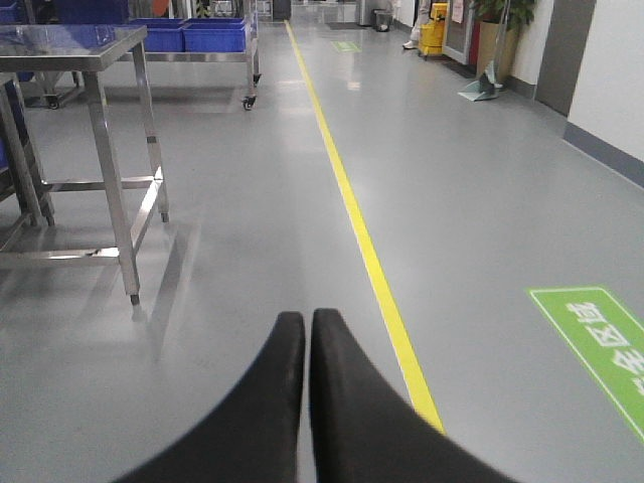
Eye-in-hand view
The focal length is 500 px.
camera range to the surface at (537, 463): 43.1 in
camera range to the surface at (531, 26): 154.4 in
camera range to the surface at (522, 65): 160.3 in
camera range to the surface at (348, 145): 118.5 in
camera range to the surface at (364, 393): 3.2 in
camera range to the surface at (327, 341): 4.0 in
